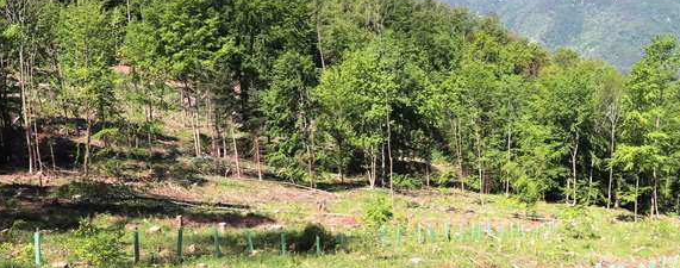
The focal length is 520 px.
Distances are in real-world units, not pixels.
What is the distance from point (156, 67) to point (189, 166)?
28.2 ft

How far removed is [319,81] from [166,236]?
3216 centimetres

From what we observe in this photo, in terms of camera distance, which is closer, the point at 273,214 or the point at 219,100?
the point at 273,214

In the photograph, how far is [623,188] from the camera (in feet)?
188

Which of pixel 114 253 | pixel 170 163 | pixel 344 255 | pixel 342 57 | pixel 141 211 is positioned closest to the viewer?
pixel 114 253

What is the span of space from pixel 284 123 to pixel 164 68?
10302 mm

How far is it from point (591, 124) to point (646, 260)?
3620cm

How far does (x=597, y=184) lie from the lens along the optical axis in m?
54.2

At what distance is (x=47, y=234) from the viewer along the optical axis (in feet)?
57.8

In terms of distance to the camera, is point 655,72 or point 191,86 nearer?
point 655,72

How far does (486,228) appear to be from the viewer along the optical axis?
90.2ft

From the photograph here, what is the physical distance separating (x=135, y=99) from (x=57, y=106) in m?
10.6

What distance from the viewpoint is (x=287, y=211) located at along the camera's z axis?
2867 centimetres

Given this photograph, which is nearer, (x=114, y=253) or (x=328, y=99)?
(x=114, y=253)

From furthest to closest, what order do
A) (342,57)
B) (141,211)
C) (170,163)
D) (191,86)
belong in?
(342,57) > (191,86) > (170,163) > (141,211)

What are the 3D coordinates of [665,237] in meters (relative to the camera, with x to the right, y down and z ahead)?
(18.75, 5.97, 29.55)

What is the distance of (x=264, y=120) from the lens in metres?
43.3

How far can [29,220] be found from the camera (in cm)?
1920

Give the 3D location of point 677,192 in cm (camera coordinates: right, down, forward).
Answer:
(4539, 785, 6909)

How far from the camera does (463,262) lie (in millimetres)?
17147

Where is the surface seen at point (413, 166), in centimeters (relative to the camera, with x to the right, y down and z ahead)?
(830, 362, 5855)

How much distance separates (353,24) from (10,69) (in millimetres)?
50496

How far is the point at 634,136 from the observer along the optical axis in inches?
1763
